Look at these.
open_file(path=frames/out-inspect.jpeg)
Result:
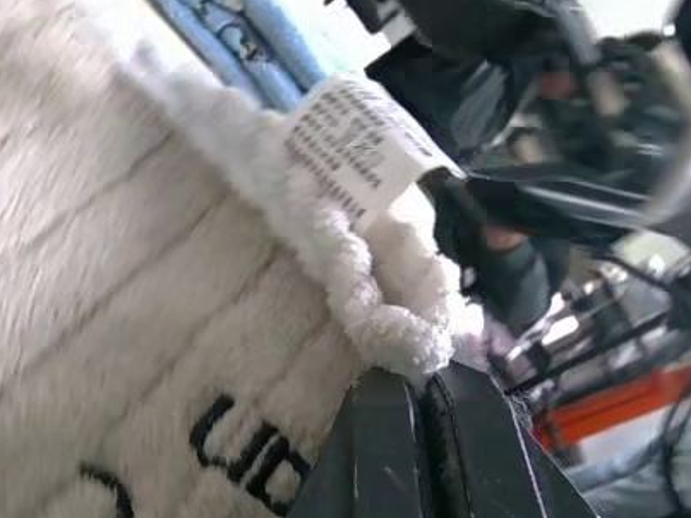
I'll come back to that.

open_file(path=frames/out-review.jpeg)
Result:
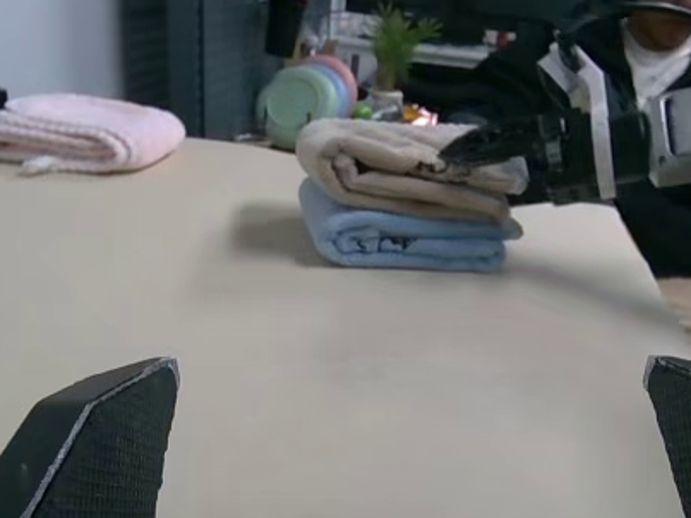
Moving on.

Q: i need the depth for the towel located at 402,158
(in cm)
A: 48.1
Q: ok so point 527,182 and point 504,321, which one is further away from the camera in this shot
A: point 527,182
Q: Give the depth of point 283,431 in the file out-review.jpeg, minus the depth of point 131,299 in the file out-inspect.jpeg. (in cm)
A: 18.4
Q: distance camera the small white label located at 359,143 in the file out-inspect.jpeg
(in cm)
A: 13.1
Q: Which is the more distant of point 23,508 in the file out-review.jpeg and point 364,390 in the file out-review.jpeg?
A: point 364,390 in the file out-review.jpeg
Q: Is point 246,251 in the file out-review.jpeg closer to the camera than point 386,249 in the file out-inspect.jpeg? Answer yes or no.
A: no
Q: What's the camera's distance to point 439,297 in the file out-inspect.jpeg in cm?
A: 10.5
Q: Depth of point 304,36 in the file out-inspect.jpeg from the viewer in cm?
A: 39.5
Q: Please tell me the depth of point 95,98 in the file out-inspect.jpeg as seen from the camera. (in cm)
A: 12.9
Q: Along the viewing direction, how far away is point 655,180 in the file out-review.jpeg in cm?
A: 43.8
